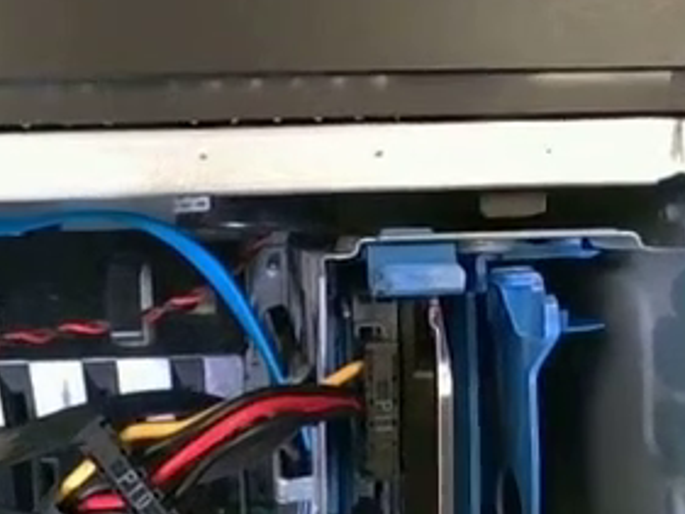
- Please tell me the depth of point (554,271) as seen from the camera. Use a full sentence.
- The z-distance from the camera to point (554,271) is 22.4 centimeters.
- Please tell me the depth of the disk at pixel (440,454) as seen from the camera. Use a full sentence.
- The z-distance from the camera to the disk at pixel (440,454) is 18.3 centimeters.
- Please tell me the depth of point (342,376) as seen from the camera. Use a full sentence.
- The z-distance from the camera to point (342,376) is 17.0 centimeters.
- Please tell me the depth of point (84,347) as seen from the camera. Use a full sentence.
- The z-distance from the camera to point (84,347) is 21.8 centimeters.
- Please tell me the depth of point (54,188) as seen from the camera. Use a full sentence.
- The z-distance from the camera to point (54,188) is 15.3 centimeters.
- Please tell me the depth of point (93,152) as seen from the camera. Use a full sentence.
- The z-distance from the camera to point (93,152) is 15.3 centimeters.
